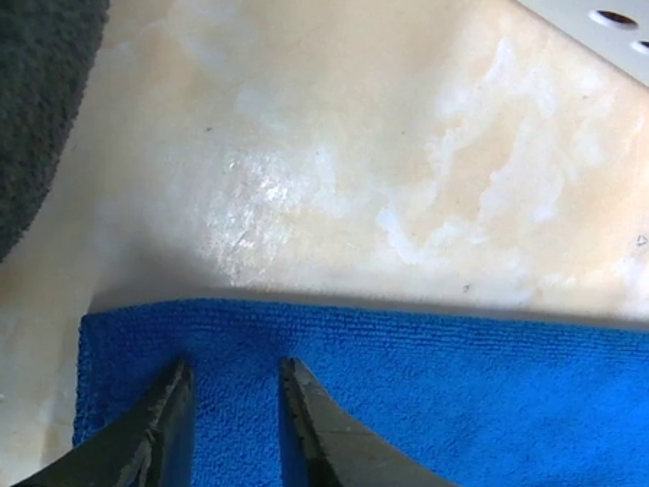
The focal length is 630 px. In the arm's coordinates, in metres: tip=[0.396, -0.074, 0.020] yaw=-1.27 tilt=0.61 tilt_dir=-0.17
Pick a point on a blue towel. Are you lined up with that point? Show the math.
Blue towel: pixel (532, 408)
Spot straight below the gripper: (230, 369)
Error right in the image: about 0.099 m
Error up in the image: about -0.030 m
Image right, in the arm's axes = (cos(yaw), sin(yaw)) = (cos(-1.27), sin(-1.27)) = (0.296, -0.955)
Image up, in the arm's axes = (-sin(yaw), cos(yaw)) = (0.955, 0.296)
Move = error right * image right + error up * image up = 0.099 * (0.296, -0.955) + (-0.030) * (0.955, 0.296) = (0.001, -0.103) m
Target = tip + move = (0.396, -0.074) + (0.001, -0.103) = (0.397, -0.177) m
Distance to move = sqrt(0.001^2 + (-0.103)^2) = 0.103 m
Lined up (within 0.02 m)? 0.103 >= 0.02, so no
